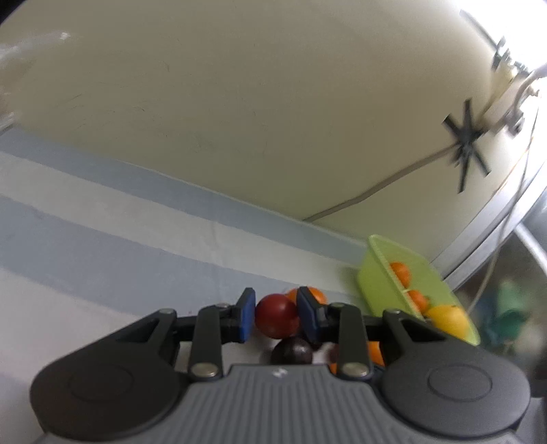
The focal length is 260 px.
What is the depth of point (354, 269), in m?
0.340
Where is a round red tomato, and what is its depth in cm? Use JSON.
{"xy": [277, 315], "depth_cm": 14.3}
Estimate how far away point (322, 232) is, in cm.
38.2
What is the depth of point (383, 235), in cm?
45.3
